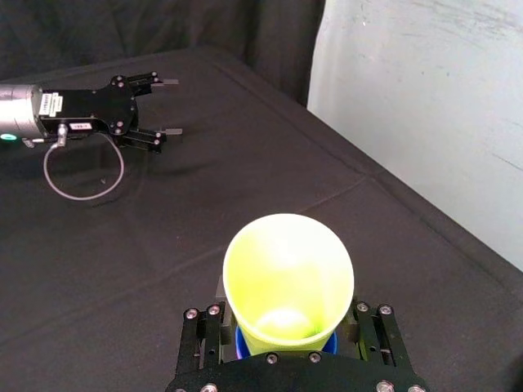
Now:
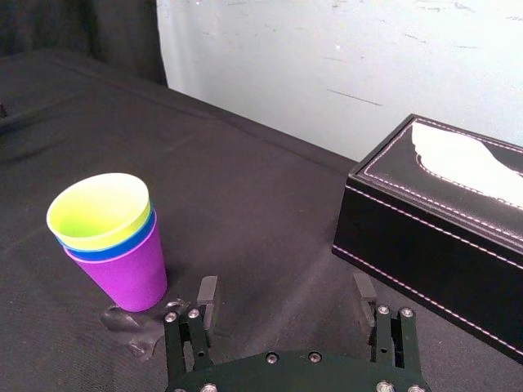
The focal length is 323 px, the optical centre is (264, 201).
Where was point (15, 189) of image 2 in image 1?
[171, 209]
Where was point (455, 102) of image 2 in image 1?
out of view
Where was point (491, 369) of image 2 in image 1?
out of view
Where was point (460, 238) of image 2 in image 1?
out of view
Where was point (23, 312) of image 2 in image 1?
[168, 363]
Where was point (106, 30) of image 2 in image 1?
[264, 35]
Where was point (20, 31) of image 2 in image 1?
[191, 29]
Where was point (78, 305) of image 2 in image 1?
hidden
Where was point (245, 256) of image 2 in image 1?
hidden
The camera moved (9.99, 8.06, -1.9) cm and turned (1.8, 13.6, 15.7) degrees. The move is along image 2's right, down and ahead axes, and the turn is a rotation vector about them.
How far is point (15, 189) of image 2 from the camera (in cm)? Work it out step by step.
Match in image 1: (171, 209)
Lens distortion: small
Corrected for the turn = (171, 209) rotated by (-1.8, -13.6, -15.7) degrees = (89, 259)
Disparity in x = 89 − 15 = 74 px
Pixels from centre = 89 − 264 = -175 px
Depth = (focal length × move right − pixels from centre × move ahead) ÷ disparity = (323 × 9.99 − (-175) × (-1.9)) ÷ 74 = (3226.77 − 332.5) ÷ 74 = 2894.27 ÷ 74 = 39.1 cm
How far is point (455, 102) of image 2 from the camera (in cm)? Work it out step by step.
Match in image 1: out of view, so can't triangulate
Depth by eye ≈ 52.9 cm
